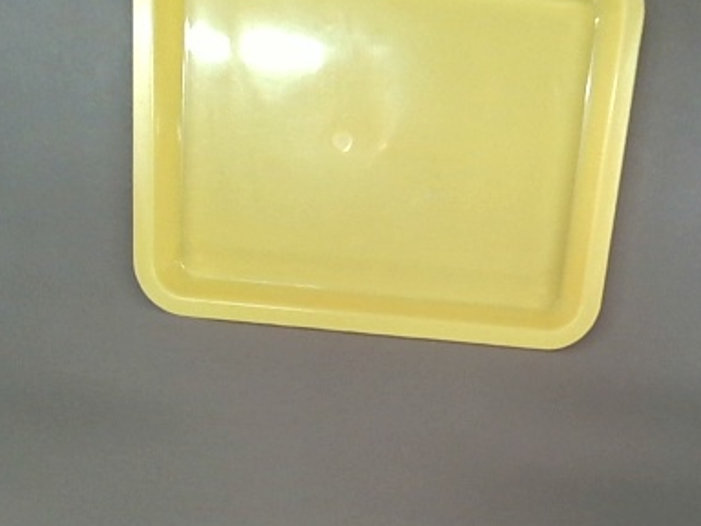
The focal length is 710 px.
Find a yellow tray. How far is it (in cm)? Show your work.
Location: (382, 110)
Endpoints: (135, 107), (622, 152)
Span in the image = sqrt((622 - 135)^2 + (152 - 107)^2) = 489 px
Actual span: about 33.5 cm
Depth = focal length * actual span / span in the image = 710 * 33.5 / 489 = 48.6 cm
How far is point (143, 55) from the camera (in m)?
0.470
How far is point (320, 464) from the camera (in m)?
0.562
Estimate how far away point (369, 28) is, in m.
0.486
